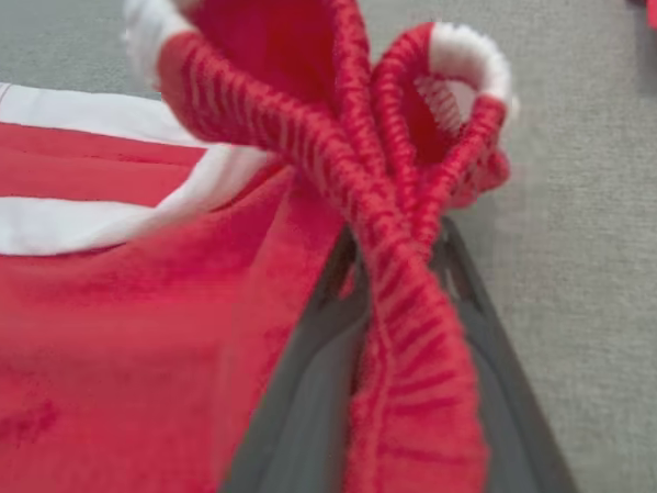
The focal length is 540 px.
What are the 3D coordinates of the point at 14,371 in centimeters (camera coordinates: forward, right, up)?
(16.7, -8.8, -3.5)

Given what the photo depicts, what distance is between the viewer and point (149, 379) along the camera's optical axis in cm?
15.6

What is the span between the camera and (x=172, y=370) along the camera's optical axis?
15.4 centimetres

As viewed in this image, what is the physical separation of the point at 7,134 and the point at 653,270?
251mm

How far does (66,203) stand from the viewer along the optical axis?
198 mm

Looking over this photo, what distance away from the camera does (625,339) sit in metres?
0.14

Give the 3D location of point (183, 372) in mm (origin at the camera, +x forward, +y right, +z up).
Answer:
(154, -38, -33)

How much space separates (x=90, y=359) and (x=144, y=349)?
1.6 centimetres

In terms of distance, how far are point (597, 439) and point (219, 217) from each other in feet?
0.39

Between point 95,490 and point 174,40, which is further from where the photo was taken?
point 95,490

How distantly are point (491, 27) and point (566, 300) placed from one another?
13.4cm

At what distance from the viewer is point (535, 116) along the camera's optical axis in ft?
0.61

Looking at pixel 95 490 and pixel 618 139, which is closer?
pixel 95 490

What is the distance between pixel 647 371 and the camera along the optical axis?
0.439 ft

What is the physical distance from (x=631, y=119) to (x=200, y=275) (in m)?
0.15

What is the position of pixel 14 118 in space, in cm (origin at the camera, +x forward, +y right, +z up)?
(24.4, -13.3, 5.5)

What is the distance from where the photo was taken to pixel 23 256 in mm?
195

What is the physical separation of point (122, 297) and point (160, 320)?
0.059 feet

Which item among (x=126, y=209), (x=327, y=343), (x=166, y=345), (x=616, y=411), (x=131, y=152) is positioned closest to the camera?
(x=327, y=343)

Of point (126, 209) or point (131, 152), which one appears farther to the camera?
point (131, 152)

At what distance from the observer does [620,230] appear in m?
0.15

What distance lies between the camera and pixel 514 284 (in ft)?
0.51

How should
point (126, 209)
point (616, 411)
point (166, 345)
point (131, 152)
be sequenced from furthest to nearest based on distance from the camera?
point (131, 152), point (126, 209), point (166, 345), point (616, 411)
